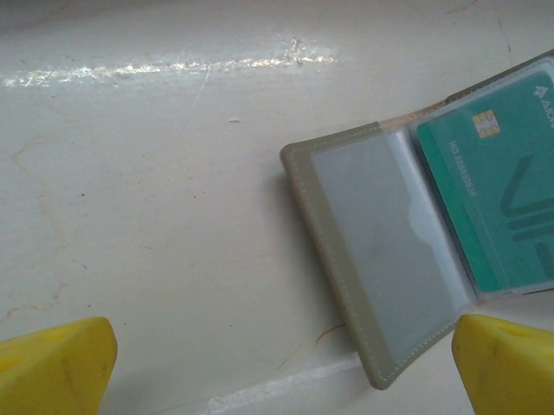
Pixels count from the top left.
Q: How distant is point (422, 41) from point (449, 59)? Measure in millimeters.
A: ~19 millimeters
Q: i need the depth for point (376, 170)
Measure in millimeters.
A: The camera is 156 millimeters from point (376, 170).
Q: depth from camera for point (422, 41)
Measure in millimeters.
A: 184 millimeters or so.
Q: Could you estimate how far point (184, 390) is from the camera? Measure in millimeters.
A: Its depth is about 135 millimeters.
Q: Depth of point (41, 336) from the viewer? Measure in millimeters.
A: About 79 millimeters.
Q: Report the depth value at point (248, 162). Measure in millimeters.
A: Roughly 153 millimeters from the viewpoint.
